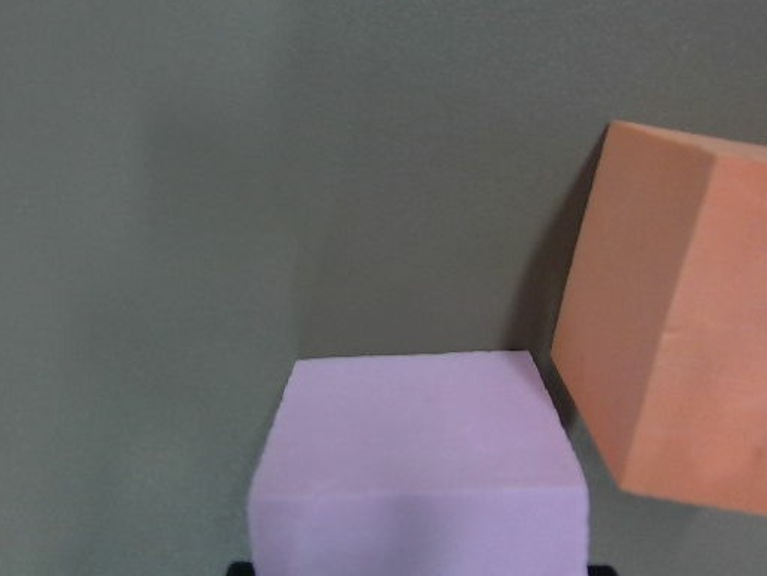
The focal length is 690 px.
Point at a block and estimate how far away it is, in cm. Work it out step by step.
Pixel: (411, 464)
Opposite edges: (260, 464), (576, 464)
Apparent size = 576 - 260 = 316 px
Real size ≈ 6.0 cm
Distance = focal length * real size / apparent size = 690 * 6.0 / 316 = 13.1 cm
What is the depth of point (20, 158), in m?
0.18
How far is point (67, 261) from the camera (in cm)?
18.3
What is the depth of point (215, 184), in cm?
17.6
